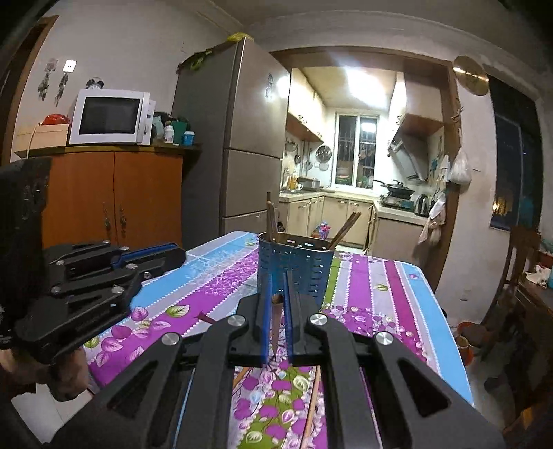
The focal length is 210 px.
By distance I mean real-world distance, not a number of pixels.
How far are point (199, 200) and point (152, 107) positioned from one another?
0.586 m

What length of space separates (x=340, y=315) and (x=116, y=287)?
0.407 meters

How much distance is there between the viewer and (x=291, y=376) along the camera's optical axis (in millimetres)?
250

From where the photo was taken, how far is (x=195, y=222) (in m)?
1.168

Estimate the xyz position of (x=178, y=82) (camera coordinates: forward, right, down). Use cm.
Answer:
(112.7, -70.7, -104.7)

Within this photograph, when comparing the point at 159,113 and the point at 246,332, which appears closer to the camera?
the point at 246,332

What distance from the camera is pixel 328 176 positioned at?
3.561m

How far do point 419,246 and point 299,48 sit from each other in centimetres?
195.8

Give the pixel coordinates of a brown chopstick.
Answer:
[276, 321]

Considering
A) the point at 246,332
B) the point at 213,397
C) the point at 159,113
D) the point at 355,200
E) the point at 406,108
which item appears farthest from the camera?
the point at 355,200

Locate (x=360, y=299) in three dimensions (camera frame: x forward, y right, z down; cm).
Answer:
(45.9, 19.8, 17.0)

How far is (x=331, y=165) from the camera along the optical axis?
11.590ft

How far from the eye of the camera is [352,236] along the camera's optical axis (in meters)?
3.176

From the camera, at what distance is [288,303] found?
0.095 metres

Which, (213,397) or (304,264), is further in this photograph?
(304,264)

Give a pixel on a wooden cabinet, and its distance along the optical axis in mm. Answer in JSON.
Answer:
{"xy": [114, 197], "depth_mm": 703}

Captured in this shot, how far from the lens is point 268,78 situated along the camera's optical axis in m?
1.083

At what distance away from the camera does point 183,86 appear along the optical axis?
1106 mm

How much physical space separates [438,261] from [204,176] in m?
1.721
